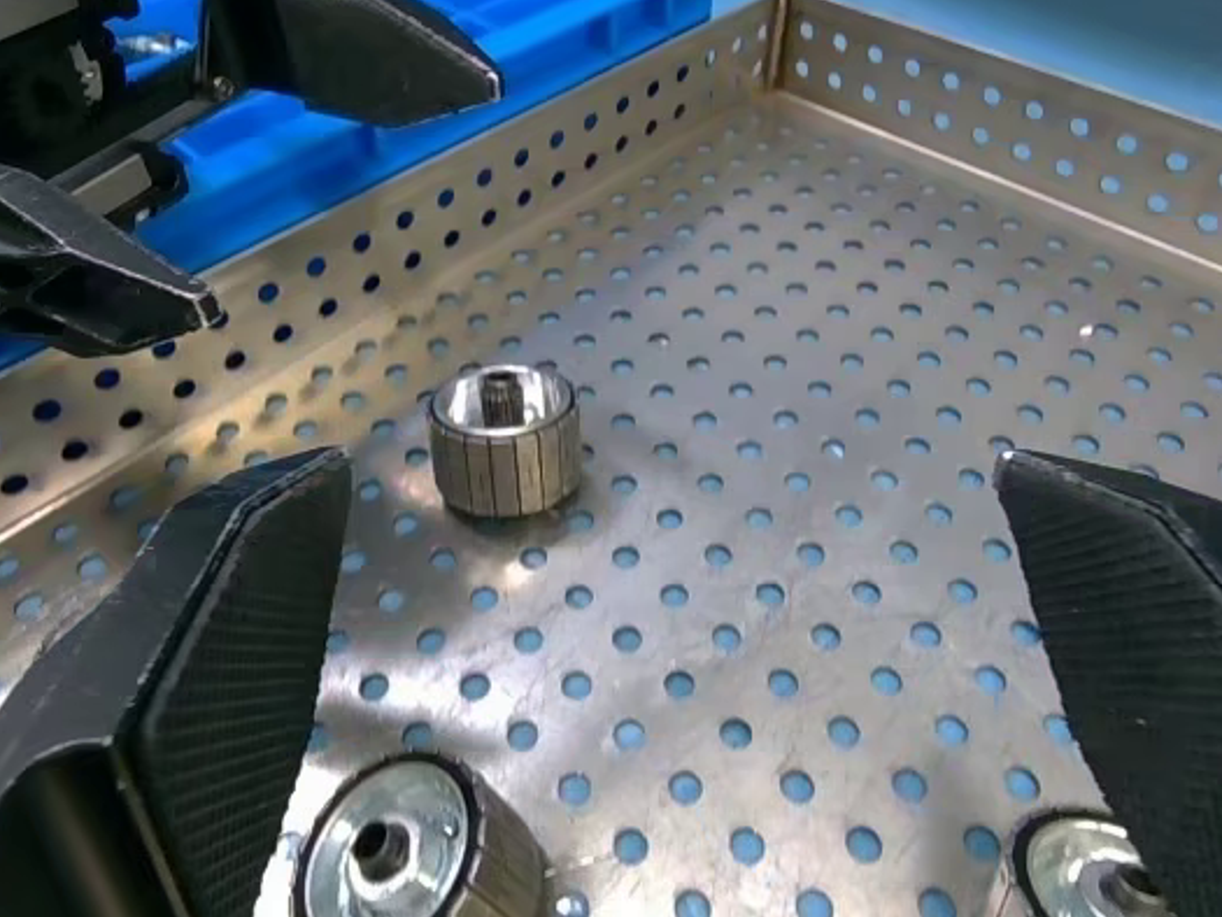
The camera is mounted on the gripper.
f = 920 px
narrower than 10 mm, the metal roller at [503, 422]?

No

